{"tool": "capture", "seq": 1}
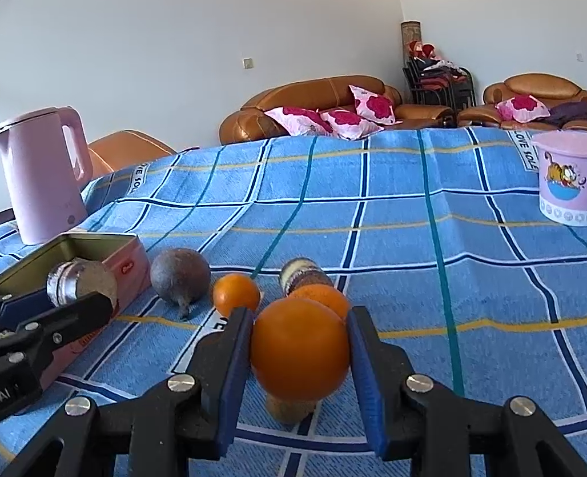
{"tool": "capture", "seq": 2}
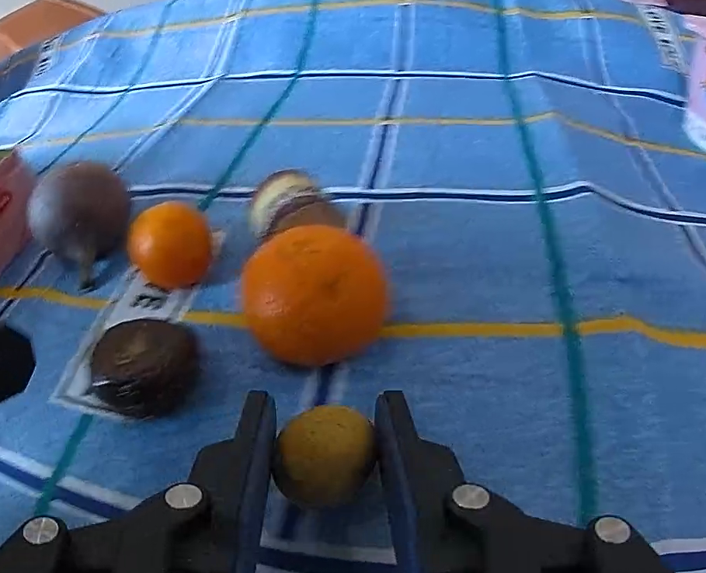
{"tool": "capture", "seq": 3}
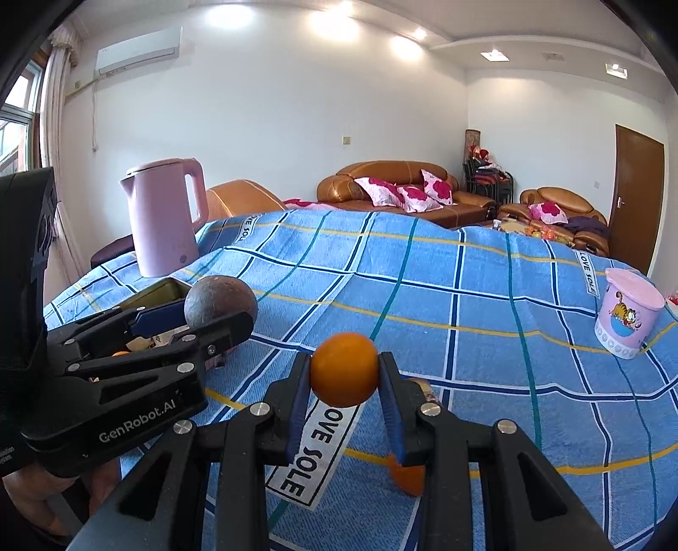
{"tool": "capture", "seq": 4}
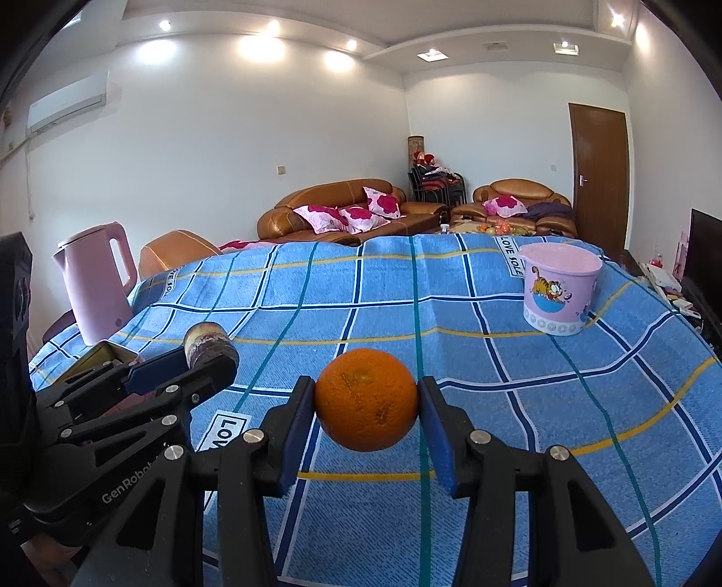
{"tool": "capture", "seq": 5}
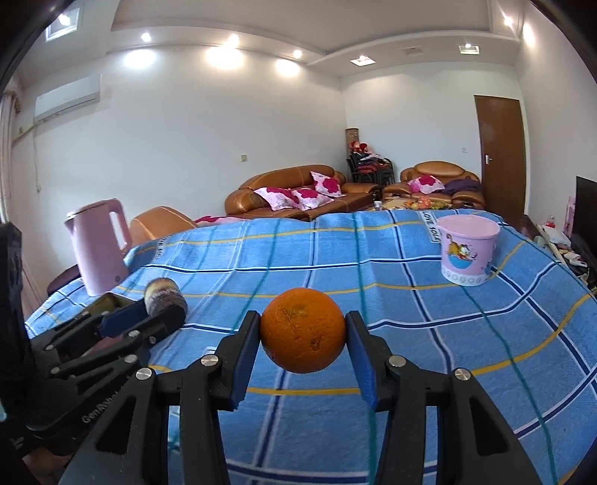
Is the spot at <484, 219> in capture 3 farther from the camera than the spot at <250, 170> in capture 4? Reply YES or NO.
YES
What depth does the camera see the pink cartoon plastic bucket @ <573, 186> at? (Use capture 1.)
around 0.26 meters
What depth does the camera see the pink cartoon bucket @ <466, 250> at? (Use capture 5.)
around 0.25 meters
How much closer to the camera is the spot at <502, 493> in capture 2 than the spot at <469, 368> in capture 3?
0.09 meters
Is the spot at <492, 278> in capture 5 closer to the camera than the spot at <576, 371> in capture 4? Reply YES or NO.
NO
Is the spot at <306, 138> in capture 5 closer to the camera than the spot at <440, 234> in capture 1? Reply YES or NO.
NO
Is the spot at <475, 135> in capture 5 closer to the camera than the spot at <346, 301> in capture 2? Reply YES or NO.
NO
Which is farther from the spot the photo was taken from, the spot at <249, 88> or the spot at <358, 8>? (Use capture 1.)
the spot at <358, 8>
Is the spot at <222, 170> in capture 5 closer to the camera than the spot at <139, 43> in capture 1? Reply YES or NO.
NO
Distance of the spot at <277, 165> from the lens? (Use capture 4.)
around 2.45 meters
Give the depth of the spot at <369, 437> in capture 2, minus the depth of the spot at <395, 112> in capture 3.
-2.52 meters
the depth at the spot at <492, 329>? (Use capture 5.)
around 0.18 meters
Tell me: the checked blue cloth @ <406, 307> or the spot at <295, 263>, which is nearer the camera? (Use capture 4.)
the checked blue cloth @ <406, 307>
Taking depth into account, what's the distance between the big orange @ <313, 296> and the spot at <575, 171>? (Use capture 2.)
around 0.15 meters
